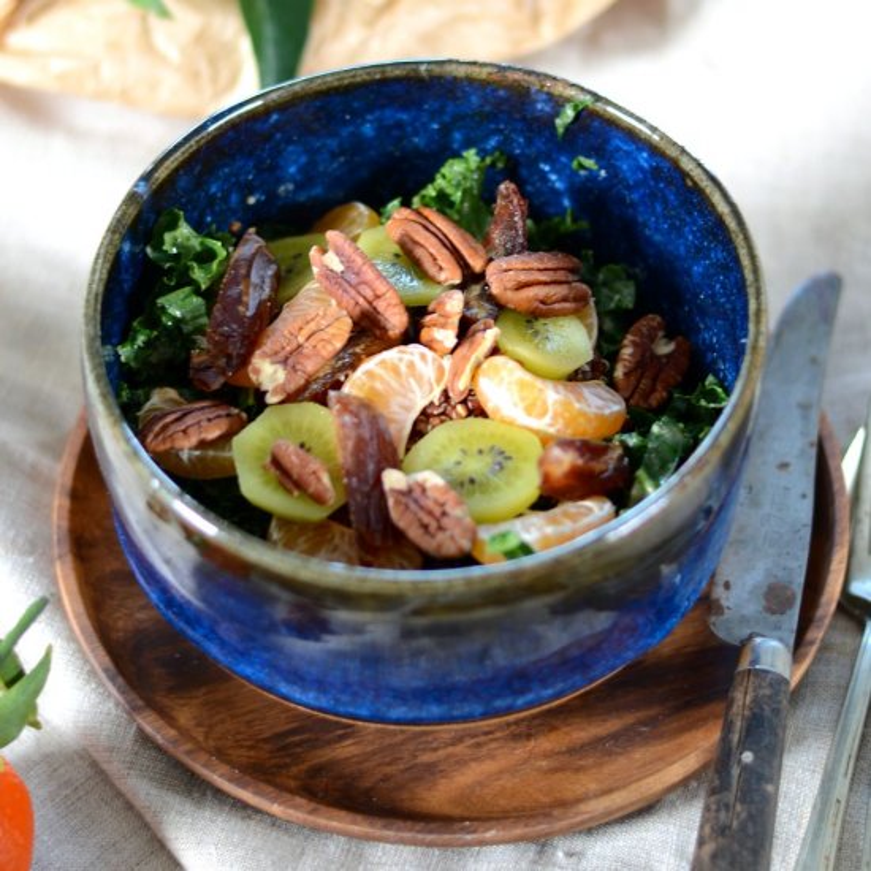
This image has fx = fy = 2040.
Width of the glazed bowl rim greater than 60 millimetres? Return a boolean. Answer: True
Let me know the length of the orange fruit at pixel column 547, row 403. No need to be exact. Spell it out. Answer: Thirty-seven millimetres
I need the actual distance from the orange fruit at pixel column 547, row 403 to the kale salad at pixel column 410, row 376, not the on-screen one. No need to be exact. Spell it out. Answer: Thirty-three millimetres
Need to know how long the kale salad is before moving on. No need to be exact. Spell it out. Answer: One hundred forty-nine millimetres
